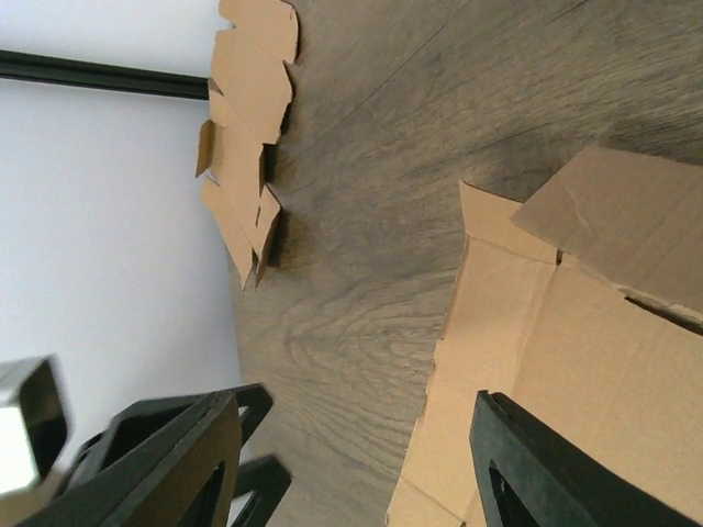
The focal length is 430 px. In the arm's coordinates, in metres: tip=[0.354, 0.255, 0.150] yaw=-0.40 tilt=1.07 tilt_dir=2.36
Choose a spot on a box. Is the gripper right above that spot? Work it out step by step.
Box: at (575, 312)
Where the gripper would land: (663, 334)
Offset right in the image ≈ -0.035 m
Offset up in the image ≈ 0.001 m
Image right, in the arm's axes = (cos(yaw), sin(yaw)) = (cos(-0.40), sin(-0.40)) = (0.921, -0.389)
Image up, in the arm's axes = (-sin(yaw), cos(yaw)) = (0.389, 0.921)
Move = offset right × image right + offset up × image up = -0.035 × (0.921, -0.389) + 0.001 × (0.389, 0.921) = (-0.032, 0.015) m
Goal = tip + move = (0.354, 0.255) + (-0.032, 0.015) = (0.322, 0.270) m
Length of the move = √((-0.032)² + 0.015²) = 0.035 m
Lined up (within 0.02 m)? 0.035 ≥ 0.02, so no
